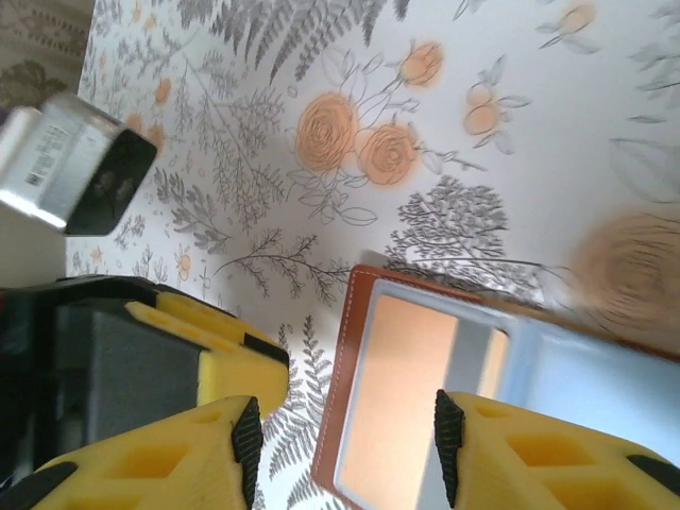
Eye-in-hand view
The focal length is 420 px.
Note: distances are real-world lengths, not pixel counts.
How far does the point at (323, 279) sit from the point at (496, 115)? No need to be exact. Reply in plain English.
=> It comes to 11 centimeters.
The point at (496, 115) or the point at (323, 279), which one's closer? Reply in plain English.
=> Closer: the point at (496, 115)
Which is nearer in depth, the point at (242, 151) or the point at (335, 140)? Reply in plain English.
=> Should be the point at (335, 140).
